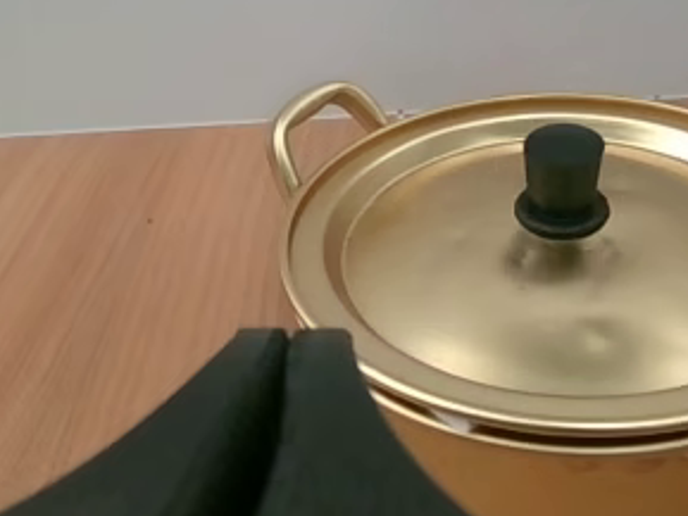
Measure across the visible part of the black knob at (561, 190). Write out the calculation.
True span: about 3.3 cm
Edges: (561, 124), (561, 238)
Span in pixels = 238 - 124 = 114 px
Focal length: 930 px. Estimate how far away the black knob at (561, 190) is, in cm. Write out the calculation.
Distance = focal length * true span / span in pixels = 930 * 3.3 / 114 = 26.9 cm
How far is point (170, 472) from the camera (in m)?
0.077
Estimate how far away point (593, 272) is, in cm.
25.2
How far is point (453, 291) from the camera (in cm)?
25.3
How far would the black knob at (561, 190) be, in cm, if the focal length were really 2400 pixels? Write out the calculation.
Distance = focal length * true span / span in pixels = 2400 * 3.3 / 114 = 69.5 cm
